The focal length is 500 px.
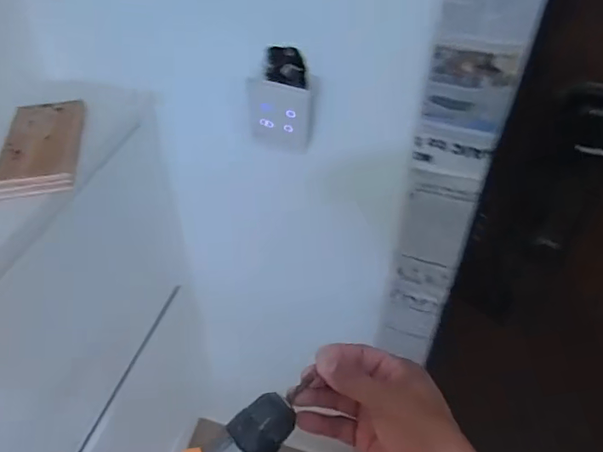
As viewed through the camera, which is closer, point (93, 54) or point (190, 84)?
point (93, 54)

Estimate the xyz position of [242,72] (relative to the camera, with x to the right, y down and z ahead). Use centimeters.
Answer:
(-10.1, -26.3, 85.4)

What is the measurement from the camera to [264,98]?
0.665 m

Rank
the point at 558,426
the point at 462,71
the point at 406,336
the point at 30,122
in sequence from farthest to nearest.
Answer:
the point at 558,426, the point at 406,336, the point at 30,122, the point at 462,71

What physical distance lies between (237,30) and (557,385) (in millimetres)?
1652

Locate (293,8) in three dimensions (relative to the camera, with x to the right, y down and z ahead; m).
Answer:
(-0.013, -0.360, 0.832)

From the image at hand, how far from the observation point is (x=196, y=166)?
875 mm

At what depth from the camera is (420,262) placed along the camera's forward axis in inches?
31.64

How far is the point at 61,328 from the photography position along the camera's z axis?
0.715 meters

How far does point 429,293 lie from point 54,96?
0.671m

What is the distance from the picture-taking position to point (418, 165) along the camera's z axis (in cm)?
68.8

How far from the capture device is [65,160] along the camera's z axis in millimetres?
611

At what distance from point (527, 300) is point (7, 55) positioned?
5.845 ft

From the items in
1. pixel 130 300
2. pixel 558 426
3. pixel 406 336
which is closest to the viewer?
pixel 130 300

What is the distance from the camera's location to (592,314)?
5.640 ft

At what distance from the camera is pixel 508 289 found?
186.0 cm

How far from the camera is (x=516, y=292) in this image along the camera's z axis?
6.143ft

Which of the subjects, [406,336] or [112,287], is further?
[406,336]

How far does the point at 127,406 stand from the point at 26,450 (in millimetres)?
201

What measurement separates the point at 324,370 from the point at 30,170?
438mm

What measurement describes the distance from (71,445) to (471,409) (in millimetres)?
1713

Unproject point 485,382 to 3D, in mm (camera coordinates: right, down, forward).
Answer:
(713, 613, 2022)
